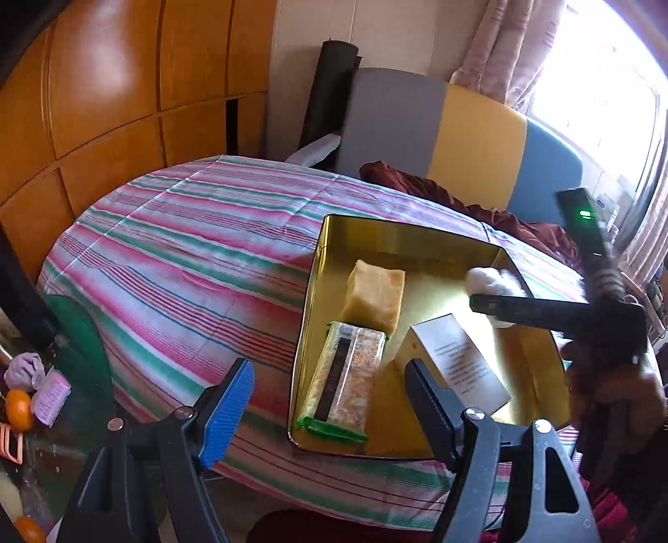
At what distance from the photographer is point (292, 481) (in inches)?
6.15

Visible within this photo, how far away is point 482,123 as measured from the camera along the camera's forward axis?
721 millimetres

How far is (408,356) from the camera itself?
0.209 m

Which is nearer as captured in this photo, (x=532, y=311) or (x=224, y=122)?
(x=532, y=311)

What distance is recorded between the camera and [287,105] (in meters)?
1.105

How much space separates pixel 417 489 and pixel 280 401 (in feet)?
0.460

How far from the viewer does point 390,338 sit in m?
0.249

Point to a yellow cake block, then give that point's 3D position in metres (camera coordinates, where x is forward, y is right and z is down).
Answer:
(376, 295), at (0.255, 0.048, 0.003)

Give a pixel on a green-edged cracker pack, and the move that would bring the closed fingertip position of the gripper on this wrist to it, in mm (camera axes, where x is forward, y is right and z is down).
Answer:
(345, 382), offset (65, 13, 37)

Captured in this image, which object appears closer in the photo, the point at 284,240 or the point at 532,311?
the point at 532,311

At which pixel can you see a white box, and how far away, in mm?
(459, 364), 173 mm

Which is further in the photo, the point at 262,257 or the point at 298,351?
the point at 262,257

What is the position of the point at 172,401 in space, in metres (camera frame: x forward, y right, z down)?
(0.182, -0.138, 0.097)

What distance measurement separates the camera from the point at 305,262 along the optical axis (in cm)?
32.9

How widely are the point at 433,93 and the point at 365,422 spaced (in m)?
1.112

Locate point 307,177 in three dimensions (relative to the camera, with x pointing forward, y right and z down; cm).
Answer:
(52.5, -4.6, -25.1)

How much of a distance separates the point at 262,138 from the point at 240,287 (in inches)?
49.80

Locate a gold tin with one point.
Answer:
(313, 293)

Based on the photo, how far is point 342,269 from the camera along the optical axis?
0.325 m

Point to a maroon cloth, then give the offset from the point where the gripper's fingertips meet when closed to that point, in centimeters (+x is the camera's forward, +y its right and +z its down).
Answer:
[477,211], offset (39.0, 35.8, -22.7)

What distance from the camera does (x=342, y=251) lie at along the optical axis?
35.0 centimetres

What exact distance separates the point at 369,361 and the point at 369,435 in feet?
0.211
